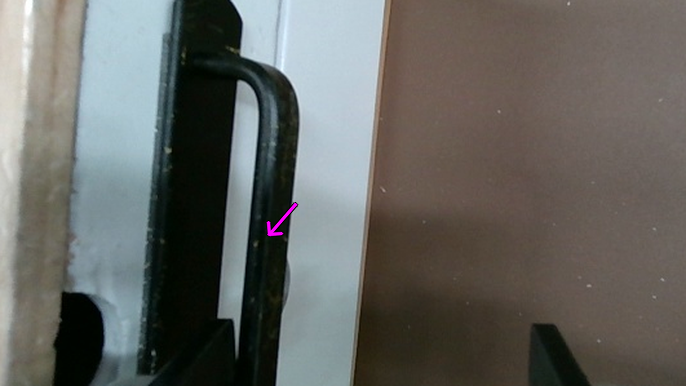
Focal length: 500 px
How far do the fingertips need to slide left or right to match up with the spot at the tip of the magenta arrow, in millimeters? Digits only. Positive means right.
-32

